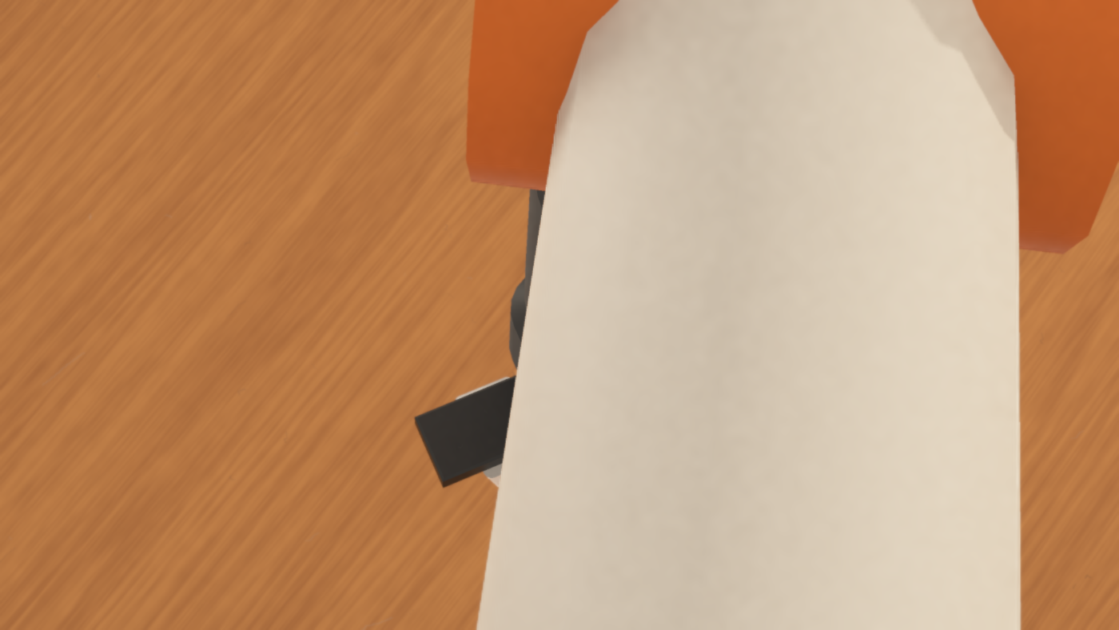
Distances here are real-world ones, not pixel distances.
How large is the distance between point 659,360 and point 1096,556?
4.586 feet

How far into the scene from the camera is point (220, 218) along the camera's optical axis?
1655 millimetres

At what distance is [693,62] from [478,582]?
4.346ft

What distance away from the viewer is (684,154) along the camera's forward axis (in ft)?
0.845

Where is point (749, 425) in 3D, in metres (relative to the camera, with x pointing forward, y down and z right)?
(0.232, 0.010, 0.018)

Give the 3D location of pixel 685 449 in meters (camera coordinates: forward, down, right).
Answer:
(0.232, 0.012, 0.012)

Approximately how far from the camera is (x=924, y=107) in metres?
0.264

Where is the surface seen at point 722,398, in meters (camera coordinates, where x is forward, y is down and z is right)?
(0.234, 0.008, 0.015)

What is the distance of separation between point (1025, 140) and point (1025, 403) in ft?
4.467

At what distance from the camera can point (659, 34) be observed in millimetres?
271

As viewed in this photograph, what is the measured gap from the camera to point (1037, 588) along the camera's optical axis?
1.582 m

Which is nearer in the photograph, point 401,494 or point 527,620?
point 527,620

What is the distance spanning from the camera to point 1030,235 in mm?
306

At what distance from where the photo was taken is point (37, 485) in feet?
5.216

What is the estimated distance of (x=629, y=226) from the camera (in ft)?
0.833

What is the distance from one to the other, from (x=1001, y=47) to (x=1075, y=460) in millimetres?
1365

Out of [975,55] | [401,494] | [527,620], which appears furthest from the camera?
[401,494]

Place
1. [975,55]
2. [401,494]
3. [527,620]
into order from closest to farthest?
[527,620]
[975,55]
[401,494]

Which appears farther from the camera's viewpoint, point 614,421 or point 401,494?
point 401,494

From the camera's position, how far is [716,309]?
0.793 feet

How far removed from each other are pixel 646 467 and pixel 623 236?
0.100 feet

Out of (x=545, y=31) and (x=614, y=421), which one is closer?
(x=614, y=421)
